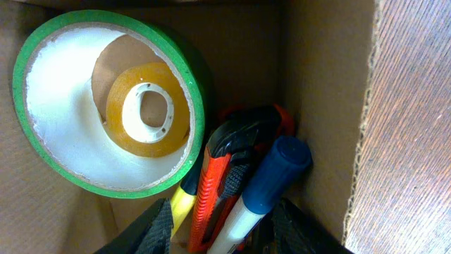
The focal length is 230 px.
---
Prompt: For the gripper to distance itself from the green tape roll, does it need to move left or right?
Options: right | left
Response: right

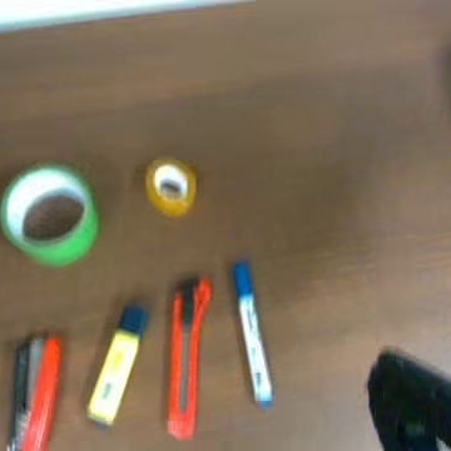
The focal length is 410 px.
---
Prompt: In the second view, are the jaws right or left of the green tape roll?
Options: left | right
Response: right

